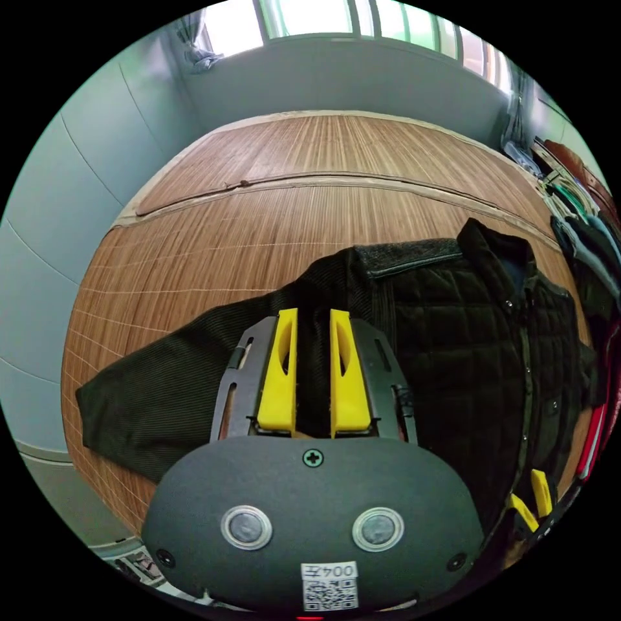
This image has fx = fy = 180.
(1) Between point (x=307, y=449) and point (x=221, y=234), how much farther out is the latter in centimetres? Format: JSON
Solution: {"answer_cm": 19.2}
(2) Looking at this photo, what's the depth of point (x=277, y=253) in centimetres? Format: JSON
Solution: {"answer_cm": 21.6}
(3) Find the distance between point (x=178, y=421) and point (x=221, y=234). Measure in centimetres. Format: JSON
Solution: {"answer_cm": 25.7}
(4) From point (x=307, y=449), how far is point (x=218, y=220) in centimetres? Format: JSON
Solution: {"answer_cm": 32.5}
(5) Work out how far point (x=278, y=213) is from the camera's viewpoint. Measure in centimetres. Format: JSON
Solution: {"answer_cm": 24.1}
